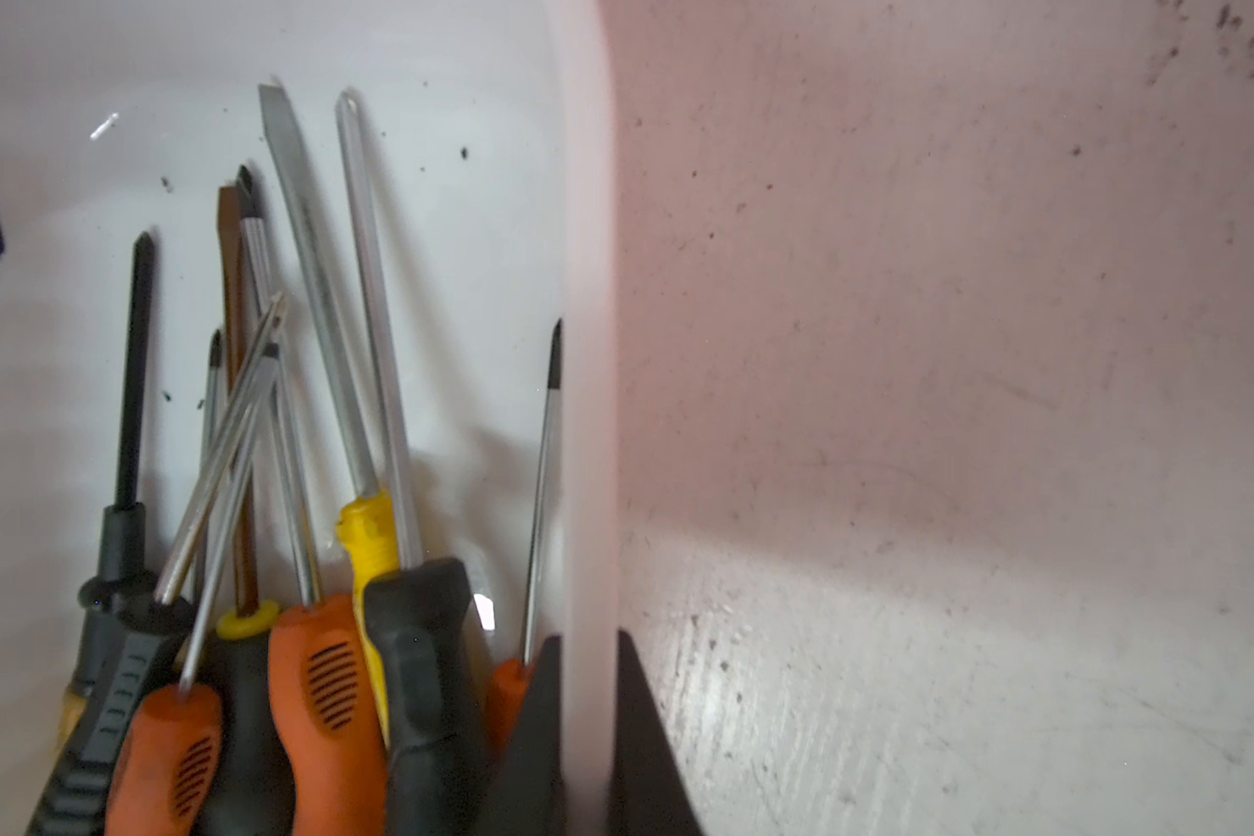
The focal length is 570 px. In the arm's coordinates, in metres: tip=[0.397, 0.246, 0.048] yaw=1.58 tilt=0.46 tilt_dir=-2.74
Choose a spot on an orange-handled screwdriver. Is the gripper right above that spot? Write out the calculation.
Orange-handled screwdriver: pixel (501, 697)
Spot straight below the gripper: (629, 572)
Offset right in the image ~ -0.026 m
Offset up in the image ~ -0.024 m
Image right, in the arm's axes = (cos(yaw), sin(yaw)) = (cos(1.58), sin(1.58)) = (-0.009, 1.000)
Image up, in the arm's axes = (-sin(yaw), cos(yaw)) = (-1.000, -0.009)
Move = offset right * image right + offset up * image up = -0.026 * (-0.009, 1.000) + (-0.024) * (-1.000, -0.009) = (0.024, -0.026) m
New position = tip + move = (0.397, 0.246) + (0.024, -0.026) = (0.421, 0.220) m
Length of the move = sqrt(0.024**2 + (-0.026)**2) = 0.035 m
Lined up (within 0.02 m)? 0.035 >= 0.02, so no
